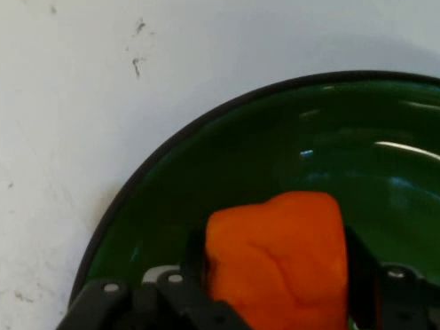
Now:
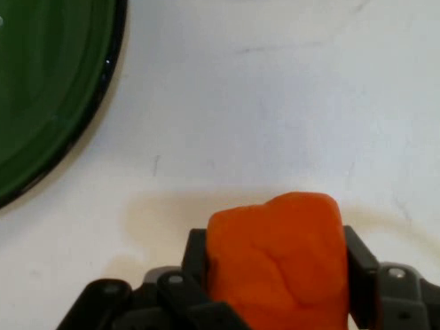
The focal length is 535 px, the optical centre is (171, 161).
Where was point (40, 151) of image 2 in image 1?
out of view
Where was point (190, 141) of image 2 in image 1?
out of view
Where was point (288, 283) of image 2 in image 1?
moved
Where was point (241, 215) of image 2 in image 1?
moved
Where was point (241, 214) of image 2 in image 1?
moved
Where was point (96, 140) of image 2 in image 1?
out of view
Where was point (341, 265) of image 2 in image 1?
moved
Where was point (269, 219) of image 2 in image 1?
moved
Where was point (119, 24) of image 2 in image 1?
out of view
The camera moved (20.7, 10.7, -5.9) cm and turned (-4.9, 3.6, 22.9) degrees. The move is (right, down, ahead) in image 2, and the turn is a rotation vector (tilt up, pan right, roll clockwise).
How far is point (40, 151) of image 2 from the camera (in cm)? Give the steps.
Same point in image 1: out of view, so can't triangulate
Depth ~ 25.6 cm
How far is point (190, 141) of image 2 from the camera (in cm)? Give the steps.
Same point in image 1: out of view, so can't triangulate
Depth ~ 26.2 cm
